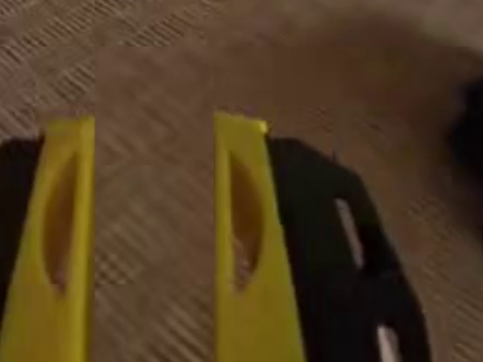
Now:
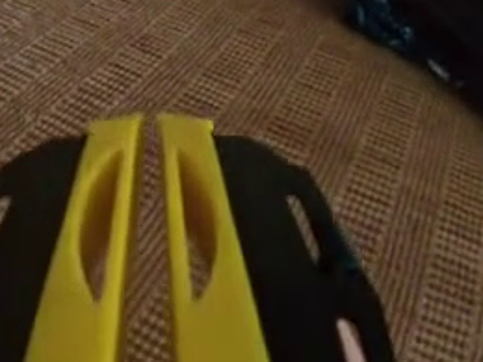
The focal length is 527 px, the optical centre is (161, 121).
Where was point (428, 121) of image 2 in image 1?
out of view
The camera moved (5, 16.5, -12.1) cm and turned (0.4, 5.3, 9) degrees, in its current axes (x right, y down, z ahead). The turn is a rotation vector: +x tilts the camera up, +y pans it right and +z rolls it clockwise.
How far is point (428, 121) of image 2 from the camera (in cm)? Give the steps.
Match in image 1: out of view, so can't triangulate
Depth by eye ≈ 41.3 cm
